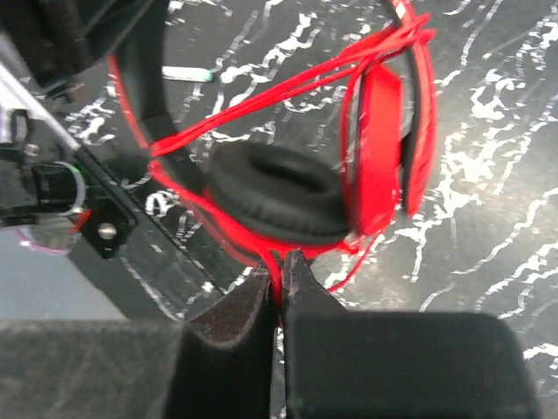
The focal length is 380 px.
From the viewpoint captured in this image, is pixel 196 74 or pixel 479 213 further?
pixel 196 74

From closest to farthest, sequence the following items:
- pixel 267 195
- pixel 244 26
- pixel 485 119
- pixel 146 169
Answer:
pixel 267 195
pixel 485 119
pixel 244 26
pixel 146 169

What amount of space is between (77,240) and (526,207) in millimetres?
513

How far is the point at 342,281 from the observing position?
385 millimetres

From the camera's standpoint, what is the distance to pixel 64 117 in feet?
1.61

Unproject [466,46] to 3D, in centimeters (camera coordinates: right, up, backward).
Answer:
(16.9, 14.7, -33.0)

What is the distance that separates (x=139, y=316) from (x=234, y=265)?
0.15m

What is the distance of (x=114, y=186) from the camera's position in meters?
0.48

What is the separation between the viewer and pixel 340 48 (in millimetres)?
367

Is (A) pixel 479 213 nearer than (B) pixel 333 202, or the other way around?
(B) pixel 333 202

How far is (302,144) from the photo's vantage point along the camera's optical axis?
0.39 metres

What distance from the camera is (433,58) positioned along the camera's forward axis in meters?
0.34

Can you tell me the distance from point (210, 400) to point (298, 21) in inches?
15.46

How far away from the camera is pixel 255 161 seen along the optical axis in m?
0.21

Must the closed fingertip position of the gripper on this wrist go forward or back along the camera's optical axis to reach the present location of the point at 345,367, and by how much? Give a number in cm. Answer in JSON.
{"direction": "back", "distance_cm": 11.8}

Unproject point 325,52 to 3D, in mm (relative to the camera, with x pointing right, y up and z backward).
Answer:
(47, 155, -373)

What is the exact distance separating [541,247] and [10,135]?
22.82 inches

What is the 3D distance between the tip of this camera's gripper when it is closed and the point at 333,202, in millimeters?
58

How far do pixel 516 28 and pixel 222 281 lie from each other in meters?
0.38

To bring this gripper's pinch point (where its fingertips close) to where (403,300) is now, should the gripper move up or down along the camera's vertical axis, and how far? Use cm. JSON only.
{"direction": "down", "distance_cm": 7.1}

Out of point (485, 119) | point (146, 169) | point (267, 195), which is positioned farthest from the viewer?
point (146, 169)

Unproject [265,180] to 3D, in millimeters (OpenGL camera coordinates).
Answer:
(-7, 15, -198)

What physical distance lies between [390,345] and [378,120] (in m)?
0.14

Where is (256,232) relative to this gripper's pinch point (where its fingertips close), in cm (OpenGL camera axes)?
(-1.3, 0.7, -4.6)

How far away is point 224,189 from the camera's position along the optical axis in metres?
0.20

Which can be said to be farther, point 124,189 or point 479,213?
point 124,189

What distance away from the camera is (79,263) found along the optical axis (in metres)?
0.50
